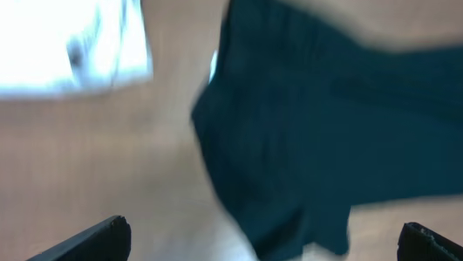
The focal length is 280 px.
the black garment @ (341, 124) separation from fingertips	0.40 m
